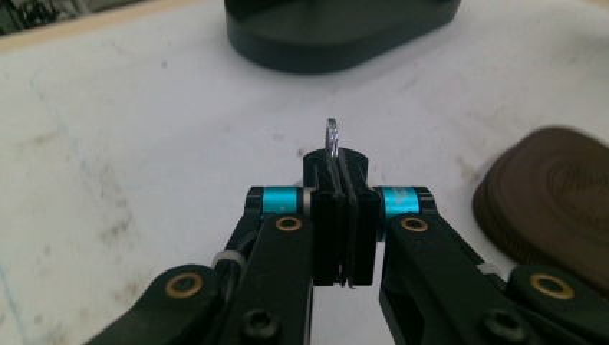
Depth of the spot at (563,69) from the viewer? Measure in mm. Just the number.
Answer: 312
Depth of the spot at (102,250) from the viewer? Measure in mm. Just the number.
Answer: 166
Depth of the spot at (506,227) from the viewer? Measure in mm. Just the number.
Answer: 174
Depth of the spot at (606,151) from the viewer? Measure in mm. Just the number.
Answer: 205
Depth of the spot at (586,245) from the viewer? Measure in mm. Just the number.
Answer: 166
